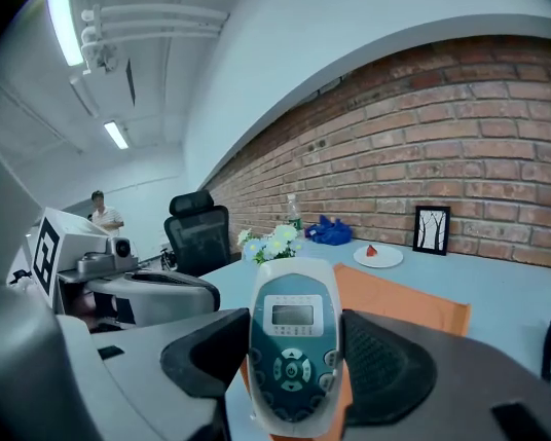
What's the distance to the grey remote control at pixel (292, 324) from the camera position? I need it in centimetres. Reply in plain English.
Estimated at 7.5 centimeters.
What's the distance to the point at (206, 148) from the camera position? I need it in centimetres. Reply in plain English.
Estimated at 182.5 centimeters.
What's the distance to the point at (405, 215) from the camera position? I need it in centimetres. Reply in plain English.
Estimated at 43.0 centimeters.
What's the distance to the point at (355, 178) from the camera position? I need it in centimetres. Reply in plain English.
Estimated at 57.0 centimeters.
What's the distance to the point at (171, 167) from the camera position? I need it in centimetres. Reply in plain English.
Estimated at 405.6 centimeters.
What's the distance to the point at (421, 298) from the camera position? I need it in centimetres. Reply in plain English.
Estimated at 14.7 centimeters.
Answer this for the image: the point at (295, 159) closer to the camera than the point at (248, 329)? (Y/N)
N.
